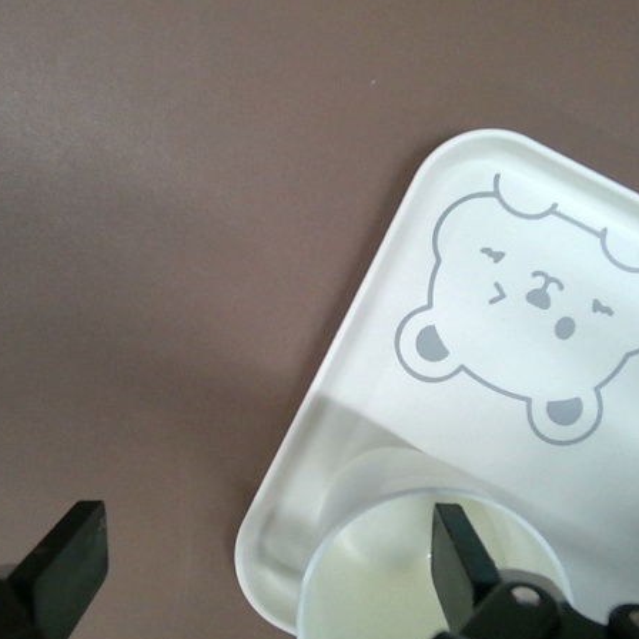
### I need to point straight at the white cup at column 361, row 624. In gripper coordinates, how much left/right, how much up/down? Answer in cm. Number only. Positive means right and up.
(+3.1, -5.1)

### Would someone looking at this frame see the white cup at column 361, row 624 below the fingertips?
yes

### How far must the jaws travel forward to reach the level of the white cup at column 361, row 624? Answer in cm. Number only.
3.3

